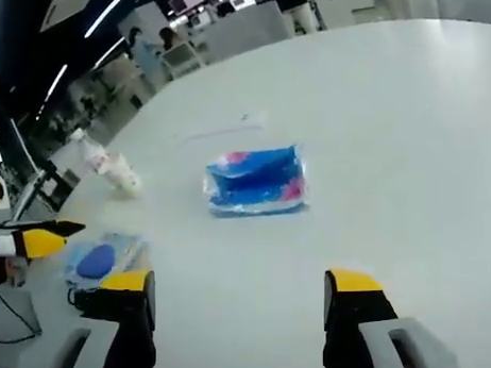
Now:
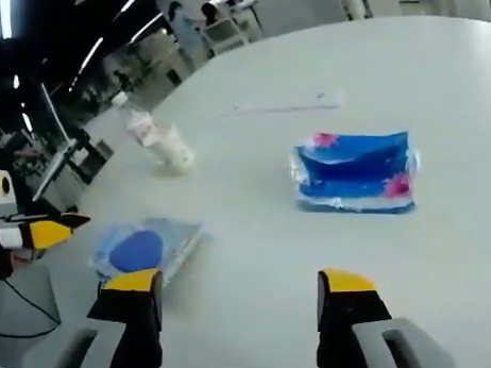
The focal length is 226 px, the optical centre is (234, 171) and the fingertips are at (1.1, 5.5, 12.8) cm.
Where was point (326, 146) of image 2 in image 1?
[239, 162]
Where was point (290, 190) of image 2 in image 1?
[205, 202]
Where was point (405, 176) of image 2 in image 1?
[298, 180]
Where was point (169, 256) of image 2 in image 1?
[118, 263]
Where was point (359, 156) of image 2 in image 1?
[258, 169]
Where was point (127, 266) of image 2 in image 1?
[91, 273]
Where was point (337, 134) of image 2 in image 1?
[248, 151]
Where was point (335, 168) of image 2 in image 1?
[241, 180]
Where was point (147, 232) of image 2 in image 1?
[104, 246]
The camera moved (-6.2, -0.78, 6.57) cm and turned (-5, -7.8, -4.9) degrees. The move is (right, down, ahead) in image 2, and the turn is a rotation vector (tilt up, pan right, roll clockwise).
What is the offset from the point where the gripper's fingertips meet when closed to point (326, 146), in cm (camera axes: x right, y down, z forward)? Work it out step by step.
Match in image 1: (239, 162)
Lens distortion: too large to triangulate
Depth ~ 26.2 cm
Right of the camera ~ 11.4 cm
Down from the camera ~ -3.2 cm
Offset = (right, down, depth) - fingertips = (11.4, -3.2, 26.2) - (1.1, 5.5, 12.8) = (10.3, -8.7, 13.4) cm
Between the fingers? no
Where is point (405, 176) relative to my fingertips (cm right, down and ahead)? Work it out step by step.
Match in image 1: (298, 180)
Lens distortion: too large to triangulate
Depth ~ 18.3 cm
Right of the camera ~ 17.6 cm
Down from the camera ~ 0.4 cm
Offset = (right, down, depth) - fingertips = (17.6, 0.4, 18.3) - (1.1, 5.5, 12.8) = (16.5, -5.1, 5.5) cm
Between the fingers? no
